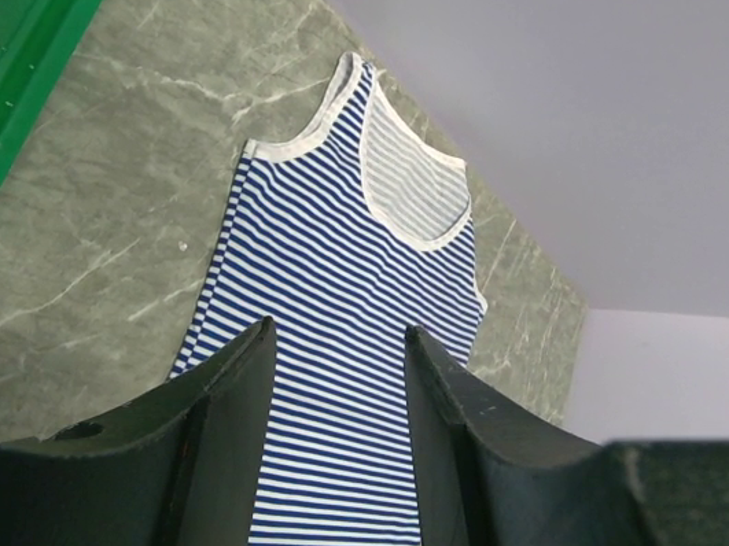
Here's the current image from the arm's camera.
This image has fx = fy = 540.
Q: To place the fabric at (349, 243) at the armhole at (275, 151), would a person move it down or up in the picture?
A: up
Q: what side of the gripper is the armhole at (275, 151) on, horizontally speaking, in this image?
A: left
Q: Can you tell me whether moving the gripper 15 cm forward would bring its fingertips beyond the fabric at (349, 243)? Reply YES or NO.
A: NO
